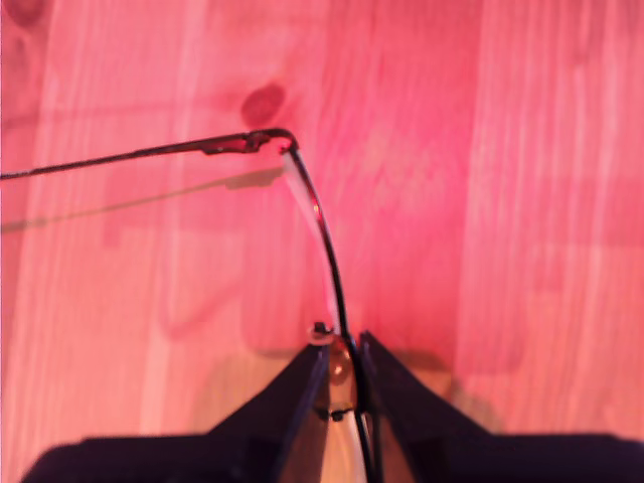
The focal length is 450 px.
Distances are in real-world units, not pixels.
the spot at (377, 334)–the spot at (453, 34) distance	4 inches
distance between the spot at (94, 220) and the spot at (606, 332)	6 inches
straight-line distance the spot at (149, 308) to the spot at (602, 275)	5 inches
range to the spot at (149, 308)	6 inches
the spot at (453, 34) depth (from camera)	6 inches
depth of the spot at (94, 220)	6 inches
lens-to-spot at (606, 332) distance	5 inches
